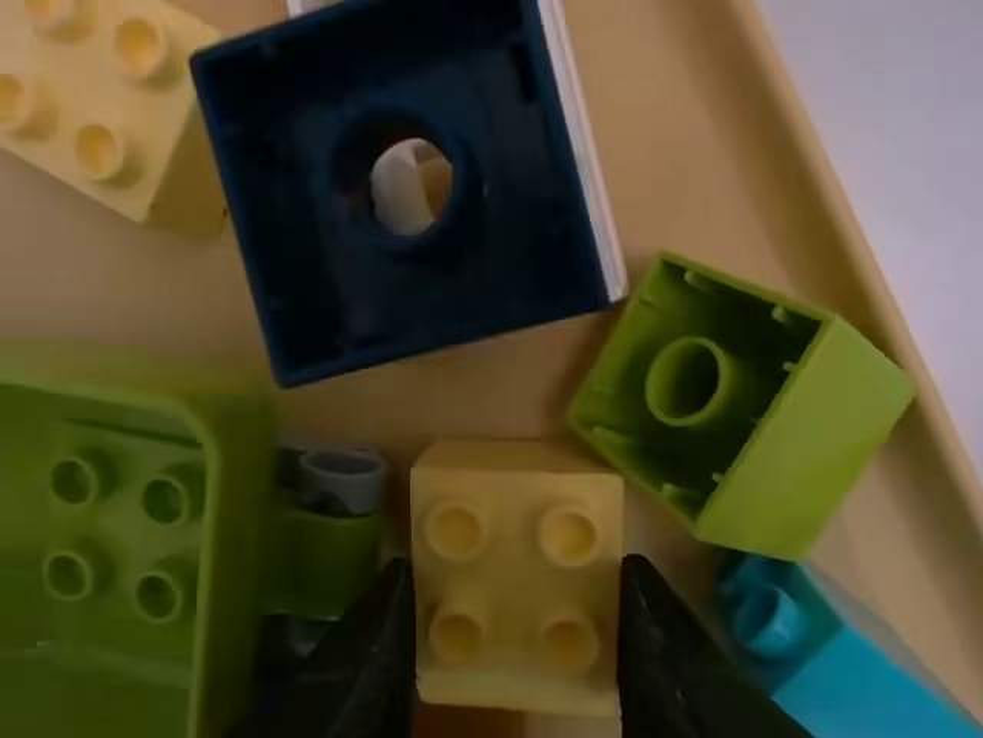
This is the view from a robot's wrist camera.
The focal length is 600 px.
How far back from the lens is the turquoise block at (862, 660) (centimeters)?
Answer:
7.5 centimeters.
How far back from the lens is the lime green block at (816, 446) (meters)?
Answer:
0.081 meters.
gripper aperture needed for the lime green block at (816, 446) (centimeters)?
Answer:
4.2 centimeters.
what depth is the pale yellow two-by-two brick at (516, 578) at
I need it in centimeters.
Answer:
8.9 centimeters.
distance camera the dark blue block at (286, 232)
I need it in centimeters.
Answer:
6.6 centimeters.
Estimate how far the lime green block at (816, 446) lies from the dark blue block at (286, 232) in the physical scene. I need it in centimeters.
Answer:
7.3 centimeters.
